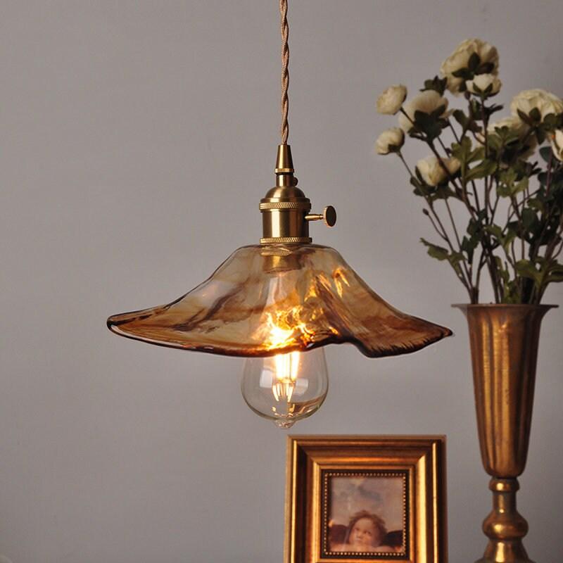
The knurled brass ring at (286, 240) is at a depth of 88.3 centimeters.
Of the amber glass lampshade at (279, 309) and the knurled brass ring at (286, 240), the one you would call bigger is the amber glass lampshade.
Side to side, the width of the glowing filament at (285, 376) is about 1.8 centimeters.
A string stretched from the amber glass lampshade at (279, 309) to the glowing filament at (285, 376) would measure 16.8 centimeters.
